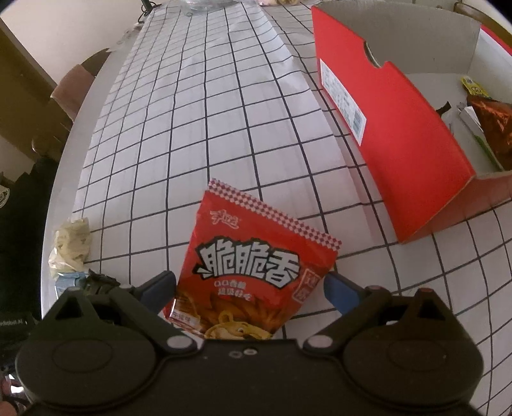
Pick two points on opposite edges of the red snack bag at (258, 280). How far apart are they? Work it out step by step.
Physical size: about 7.2 cm
Edges: (187, 249), (304, 300)
Apparent size = sqrt((304 - 187)^2 + (300 - 249)^2) = 128 px
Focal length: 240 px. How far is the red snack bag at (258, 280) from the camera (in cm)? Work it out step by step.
Distance = focal length * physical size / apparent size = 240 * 7.2 / 128 = 13.5 cm
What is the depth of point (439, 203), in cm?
9.7
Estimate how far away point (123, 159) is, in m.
0.28
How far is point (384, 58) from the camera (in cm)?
20.2
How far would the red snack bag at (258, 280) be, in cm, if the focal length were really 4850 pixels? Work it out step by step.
Distance = focal length * physical size / apparent size = 4850 * 7.2 / 128 = 272.8 cm
